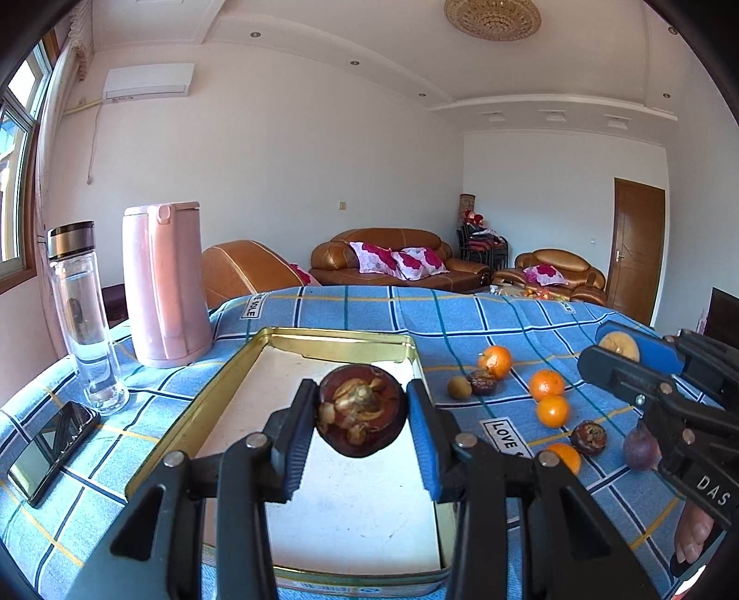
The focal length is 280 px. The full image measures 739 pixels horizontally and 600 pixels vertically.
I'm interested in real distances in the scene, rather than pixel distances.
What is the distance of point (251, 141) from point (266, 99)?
47.6 cm

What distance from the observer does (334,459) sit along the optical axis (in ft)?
0.691

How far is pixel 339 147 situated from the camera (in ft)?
8.659

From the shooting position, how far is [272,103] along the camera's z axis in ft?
6.619

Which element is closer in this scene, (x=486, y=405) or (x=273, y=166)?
(x=486, y=405)

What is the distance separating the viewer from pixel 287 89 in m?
2.042

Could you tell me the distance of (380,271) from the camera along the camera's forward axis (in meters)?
2.500

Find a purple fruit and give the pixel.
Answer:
(639, 447)

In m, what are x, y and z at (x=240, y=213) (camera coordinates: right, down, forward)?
(-1.066, -0.904, 2.213)

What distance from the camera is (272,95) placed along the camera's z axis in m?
1.977

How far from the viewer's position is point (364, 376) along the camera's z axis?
111 millimetres

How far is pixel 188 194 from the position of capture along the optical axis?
185.2cm

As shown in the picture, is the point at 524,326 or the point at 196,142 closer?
the point at 524,326

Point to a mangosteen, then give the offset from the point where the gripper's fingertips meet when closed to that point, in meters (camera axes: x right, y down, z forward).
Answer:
(361, 408), offset (0.000, 0.000, -0.029)

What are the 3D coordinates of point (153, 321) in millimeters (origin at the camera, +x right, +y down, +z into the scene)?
(-277, 7, 302)

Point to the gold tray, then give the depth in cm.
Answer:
(194,405), 19.6 cm

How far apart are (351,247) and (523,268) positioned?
2.400m

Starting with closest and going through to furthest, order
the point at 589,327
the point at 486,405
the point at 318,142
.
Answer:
the point at 486,405, the point at 589,327, the point at 318,142

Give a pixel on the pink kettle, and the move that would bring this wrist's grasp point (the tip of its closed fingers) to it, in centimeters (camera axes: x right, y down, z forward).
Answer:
(164,284), offset (-22.1, -7.0, 12.9)

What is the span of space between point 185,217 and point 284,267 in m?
1.035

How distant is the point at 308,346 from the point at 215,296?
1.380 m
